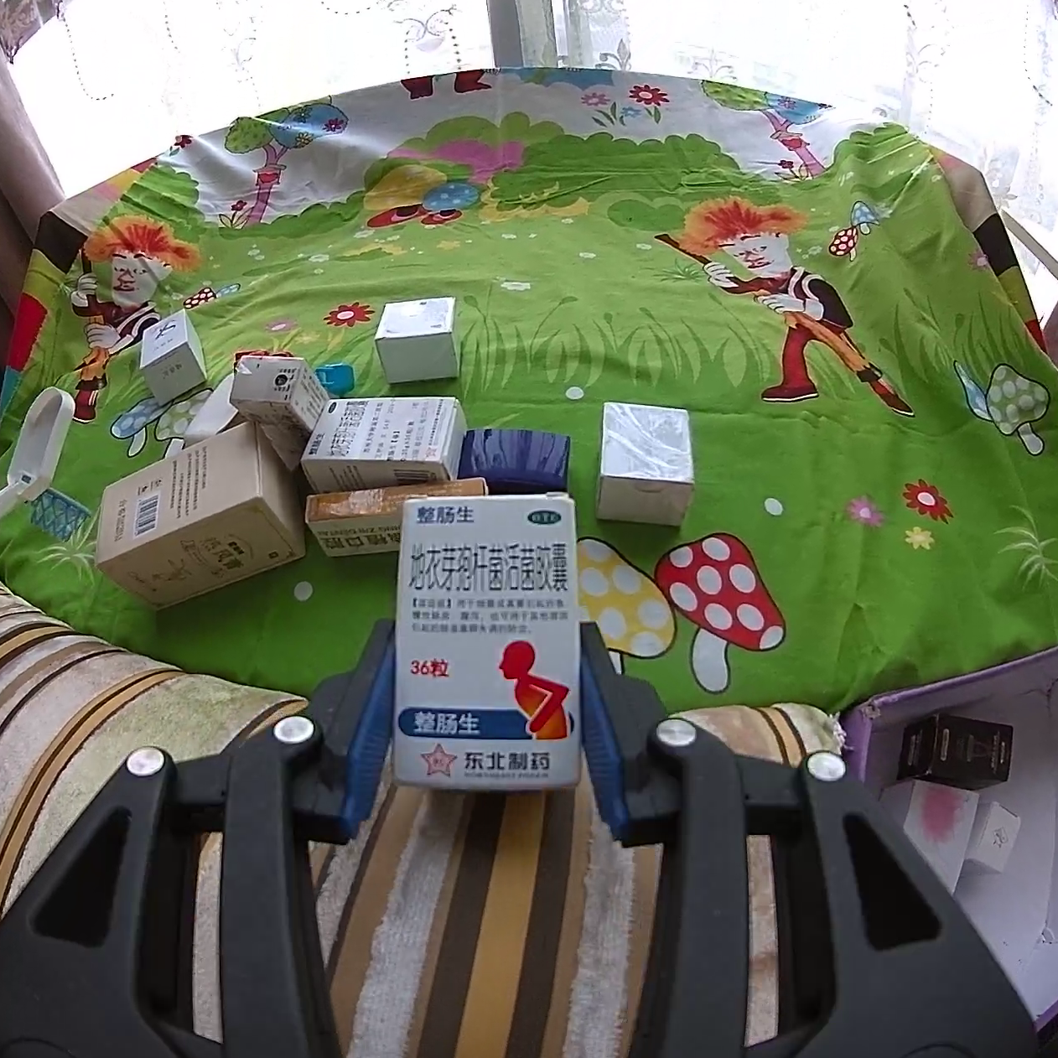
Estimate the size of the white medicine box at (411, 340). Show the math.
Real size ≈ 4.5 cm
Endpoints: (375, 344), (455, 336)
Size in the image = sqrt((455 - 375)^2 + (344 - 336)^2) = 80 px
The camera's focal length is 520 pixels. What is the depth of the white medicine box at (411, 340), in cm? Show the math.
Depth = focal length * real size / size in the image = 520 * 4.5 / 80 = 29.2 cm
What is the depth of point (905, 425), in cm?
24.2
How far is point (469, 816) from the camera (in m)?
0.113
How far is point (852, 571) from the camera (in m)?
0.196
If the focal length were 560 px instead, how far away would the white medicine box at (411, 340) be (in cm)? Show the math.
Depth = focal length * real size / size in the image = 560 * 4.5 / 80 = 31.5 cm
